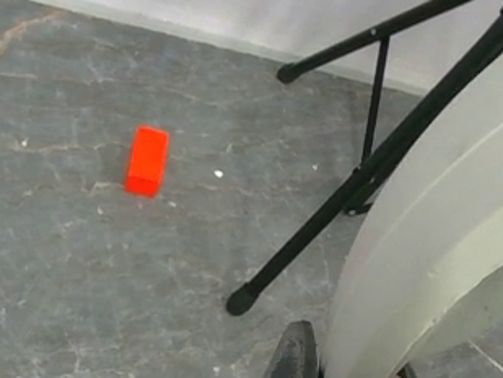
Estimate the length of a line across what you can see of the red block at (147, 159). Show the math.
Real size ~ 5.6 cm
Opposite edges: (140, 195), (153, 129)
Size in pixels = sqrt((153 - 140)**2 + (195 - 129)**2) = 67 px
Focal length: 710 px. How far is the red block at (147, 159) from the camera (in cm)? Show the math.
Depth = focal length * real size / size in pixels = 710 * 5.6 / 67 = 59.3 cm
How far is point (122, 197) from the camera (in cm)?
56.9
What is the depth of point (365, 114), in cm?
73.7
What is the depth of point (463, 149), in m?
0.09
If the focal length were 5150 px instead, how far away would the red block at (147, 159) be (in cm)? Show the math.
Depth = focal length * real size / size in pixels = 5150 * 5.6 / 67 = 430.4 cm
